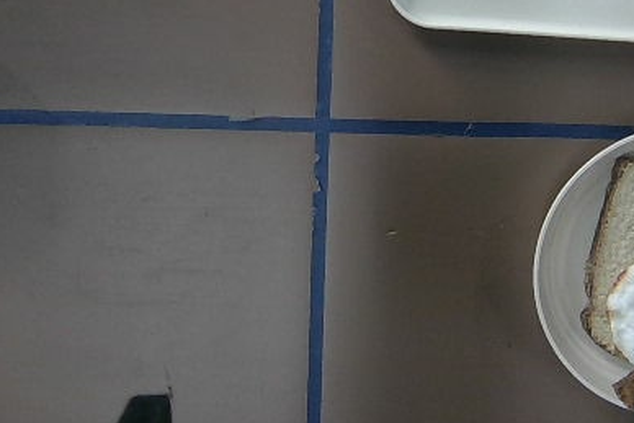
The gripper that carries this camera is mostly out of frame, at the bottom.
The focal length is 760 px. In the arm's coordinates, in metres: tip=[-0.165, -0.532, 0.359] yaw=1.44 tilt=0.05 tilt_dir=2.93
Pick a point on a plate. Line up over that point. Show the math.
Plate: at (567, 252)
Where the gripper would land: (358, 193)
Offset right in the picture ≈ 0.142 m
Offset up in the picture ≈ -0.043 m
Picture right, in the arm's axes = (cos(yaw), sin(yaw)) = (cos(1.44), sin(1.44)) = (0.130, 0.991)
Picture up, in the arm's axes = (-sin(yaw), cos(yaw)) = (-0.991, 0.130)
Move = offset right × picture right + offset up × picture up = 0.142 × (0.130, 0.991) + (-0.043) × (-0.991, 0.130) = (0.061, 0.135) m
New position = tip + move = (-0.165, -0.532) + (0.061, 0.135) = (-0.104, -0.397) m
Distance to move = √(0.061² + 0.135²) = 0.148 m
Lined up before moving (within 0.02 m)? 0.148 ≥ 0.02, so no
